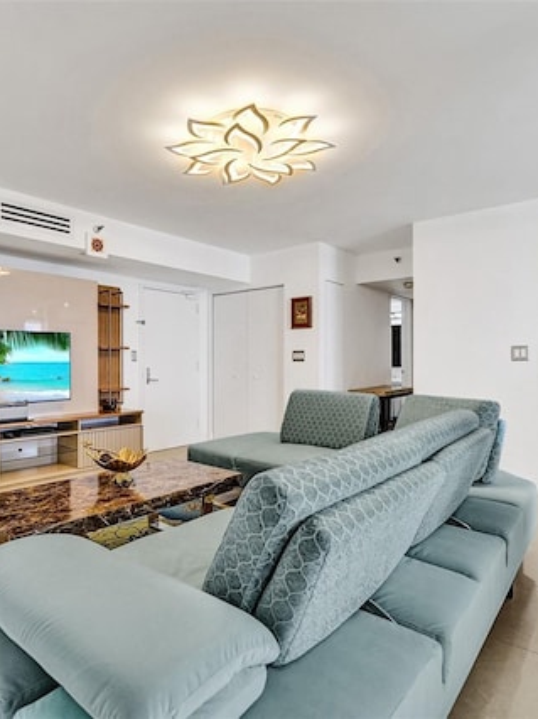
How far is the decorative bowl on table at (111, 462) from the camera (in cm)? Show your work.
Endpoints: (83, 448), (147, 453)
Actual size ≈ 36.1 cm
Size in pixels = √((147 - 83)² + (453 - 448)²) = 64 px
Focal length ≈ 470 px
Distance = focal length · actual size / size in pixels = 470 · 36.1 / 64 = 265.1 cm
